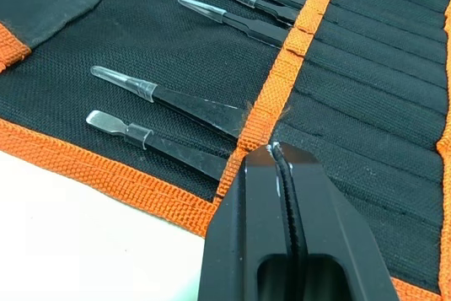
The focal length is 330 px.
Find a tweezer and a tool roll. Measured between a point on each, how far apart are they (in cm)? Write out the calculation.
Tweezer: at (260, 30), depth ≈ 13.6 cm
Tool roll: at (363, 89), depth ≈ 12.2 cm
Gap across the image ≈ 4.5 cm
Depth gap = 13.6 − 12.2 = 1.4 cm
Total distance = √(gap across the image² + depth gap²) = √(4.5² + 1.4²) = 4.7 cm
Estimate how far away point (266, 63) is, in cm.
12.8
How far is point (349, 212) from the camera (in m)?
0.066
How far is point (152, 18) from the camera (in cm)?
13.9
